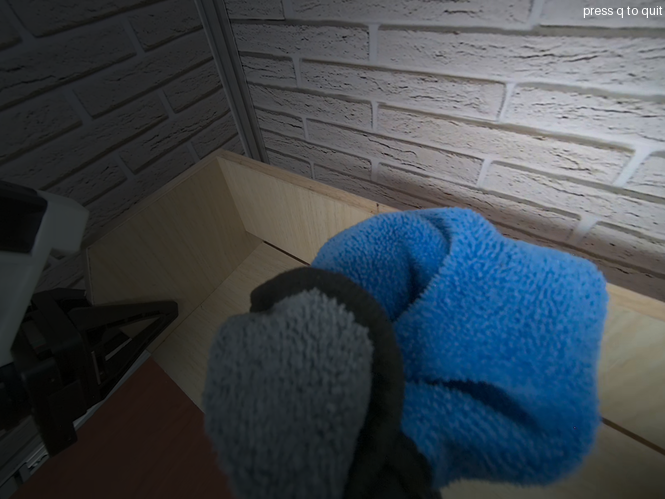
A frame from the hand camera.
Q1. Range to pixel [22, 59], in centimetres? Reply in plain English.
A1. In camera coordinates, pixel [22, 59] has a depth of 33.0 cm.

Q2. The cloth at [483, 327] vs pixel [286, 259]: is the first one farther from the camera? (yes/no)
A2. no

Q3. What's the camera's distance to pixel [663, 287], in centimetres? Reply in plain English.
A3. Measured from the camera, pixel [663, 287] is 35.7 cm away.

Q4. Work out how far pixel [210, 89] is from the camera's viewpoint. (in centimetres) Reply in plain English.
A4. The camera sees pixel [210, 89] at a depth of 53.6 cm.

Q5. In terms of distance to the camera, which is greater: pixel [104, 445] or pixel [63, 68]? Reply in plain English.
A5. In terms of distance to the camera, between pixel [104, 445] and pixel [63, 68] the larger belongs to pixel [104, 445].

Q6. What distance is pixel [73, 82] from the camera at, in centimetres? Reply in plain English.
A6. Seen from the camera, pixel [73, 82] lies at a depth of 37.3 cm.

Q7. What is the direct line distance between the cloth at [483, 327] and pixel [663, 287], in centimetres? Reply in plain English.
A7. The segment joining the cloth at [483, 327] and pixel [663, 287] has a length of 48.7 cm.

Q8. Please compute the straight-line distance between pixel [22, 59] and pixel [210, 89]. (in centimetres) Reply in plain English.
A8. Pixel [22, 59] and pixel [210, 89] sit about 25.6 cm from each other.

